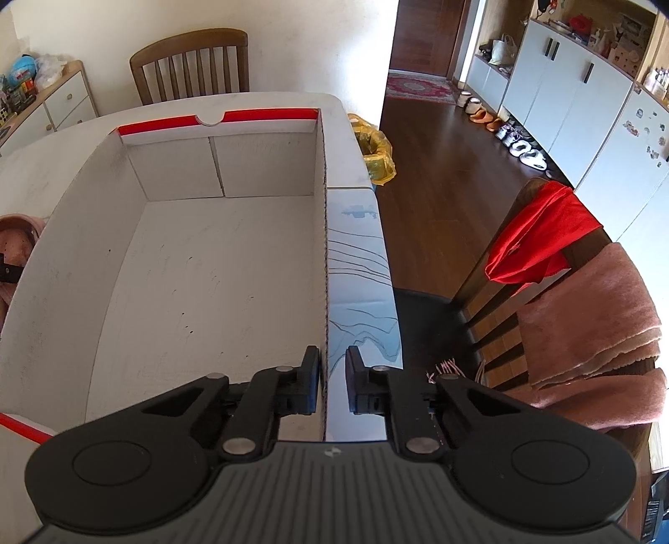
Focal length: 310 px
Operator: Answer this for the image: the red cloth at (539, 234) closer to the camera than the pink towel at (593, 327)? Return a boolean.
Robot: false
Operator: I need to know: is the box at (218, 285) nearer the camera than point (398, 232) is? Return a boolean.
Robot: true
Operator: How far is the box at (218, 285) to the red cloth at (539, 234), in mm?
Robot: 436 mm
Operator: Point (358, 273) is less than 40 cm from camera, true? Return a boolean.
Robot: true
